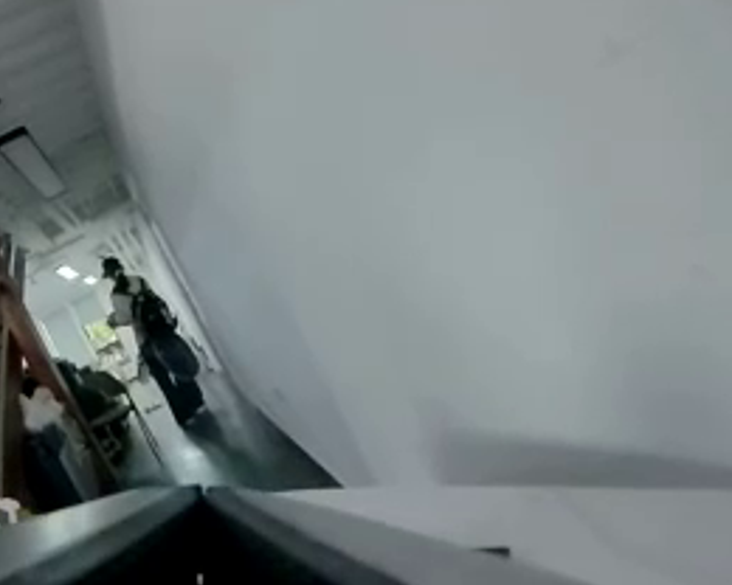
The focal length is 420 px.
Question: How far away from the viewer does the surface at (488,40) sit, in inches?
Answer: The surface at (488,40) sits about 12.0 inches away.

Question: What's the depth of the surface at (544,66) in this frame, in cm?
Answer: Maybe 28.5 centimetres.

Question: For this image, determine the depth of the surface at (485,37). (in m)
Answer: 0.305 metres.

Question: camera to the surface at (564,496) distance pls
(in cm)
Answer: That's 36.9 centimetres.

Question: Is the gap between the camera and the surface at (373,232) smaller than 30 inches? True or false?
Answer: true

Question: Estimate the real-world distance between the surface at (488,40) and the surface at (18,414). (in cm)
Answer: ~265.2 centimetres

